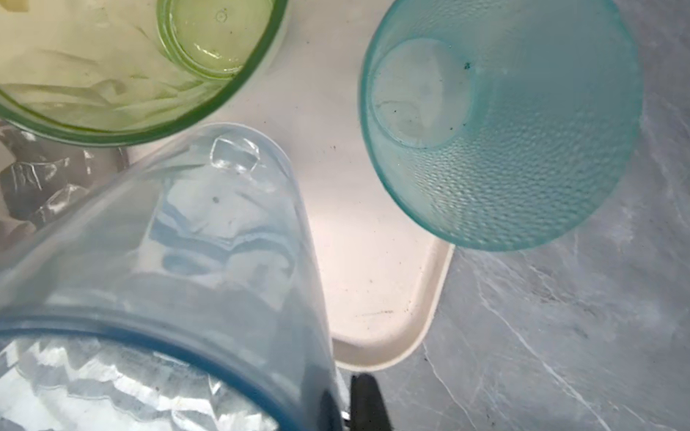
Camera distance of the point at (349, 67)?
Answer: 23.9cm
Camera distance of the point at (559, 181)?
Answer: 14.1cm
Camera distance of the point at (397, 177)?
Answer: 13.8cm
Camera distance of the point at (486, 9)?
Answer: 12.9cm
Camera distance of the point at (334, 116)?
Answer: 24.5cm
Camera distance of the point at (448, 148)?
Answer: 13.9cm
